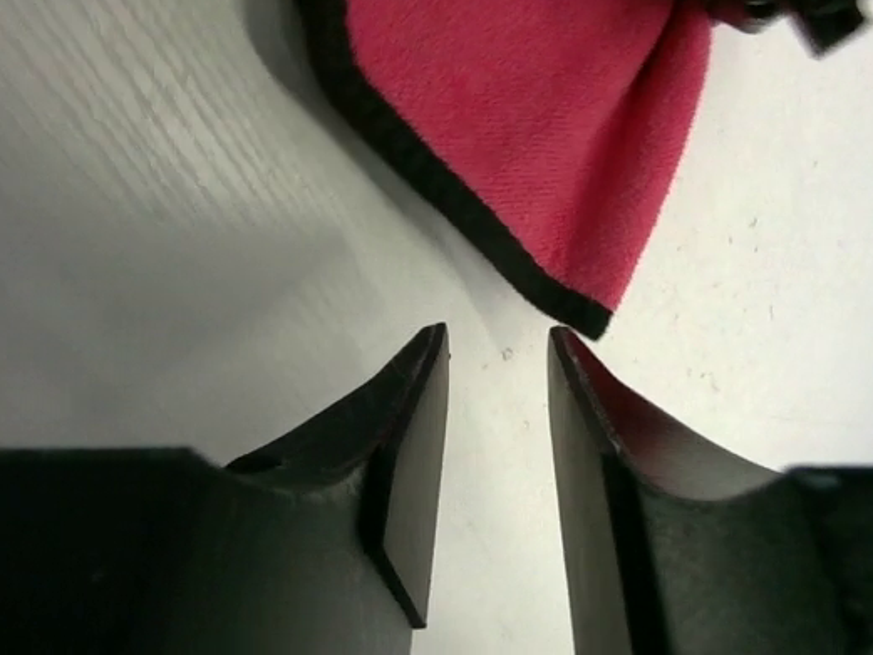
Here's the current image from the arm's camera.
[request] fingertips to the towel located at 510,39, forward component along the gripper's pointing direction only?
1) 74 mm
2) 31 mm
3) 48 mm
4) 113 mm
[reply] 1
[request] Please check if the fingers are aligned to the towel located at 510,39 within 20 mm.
1) No
2) Yes
[reply] 1
